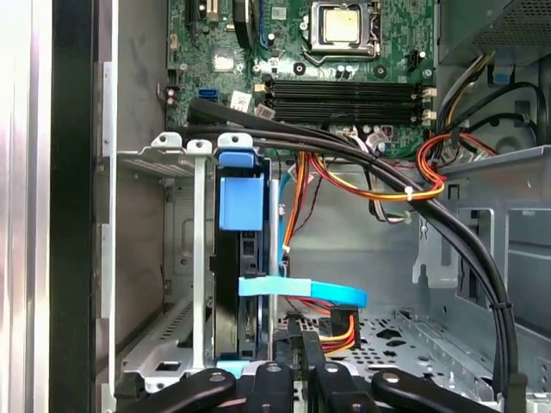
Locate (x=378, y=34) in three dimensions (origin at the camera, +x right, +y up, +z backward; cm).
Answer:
(9.4, 16.1, -31.0)

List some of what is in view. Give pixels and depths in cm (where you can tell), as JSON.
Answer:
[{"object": "blue bracket", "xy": [238, 196], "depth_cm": 16.9}, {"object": "disk", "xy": [230, 292], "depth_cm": 17.4}, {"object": "light blue flat cable", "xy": [300, 292]}]

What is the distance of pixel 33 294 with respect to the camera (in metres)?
0.326

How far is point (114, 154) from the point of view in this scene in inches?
6.26

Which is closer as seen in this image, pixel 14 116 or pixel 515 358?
pixel 515 358

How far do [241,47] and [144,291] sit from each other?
214 millimetres

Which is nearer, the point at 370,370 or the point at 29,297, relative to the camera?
the point at 370,370

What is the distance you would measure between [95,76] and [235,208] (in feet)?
0.288

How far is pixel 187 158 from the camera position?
0.648 feet

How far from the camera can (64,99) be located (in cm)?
15.0

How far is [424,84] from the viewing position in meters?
0.308

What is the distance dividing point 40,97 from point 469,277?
1.453 feet

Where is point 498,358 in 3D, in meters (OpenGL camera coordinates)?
(0.128, -0.085, -0.194)

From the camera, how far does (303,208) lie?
1.075ft

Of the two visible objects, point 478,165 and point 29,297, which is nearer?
point 478,165

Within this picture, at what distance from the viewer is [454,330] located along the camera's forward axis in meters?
0.277

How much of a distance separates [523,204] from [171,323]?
0.793 feet

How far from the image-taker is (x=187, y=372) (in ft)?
0.563
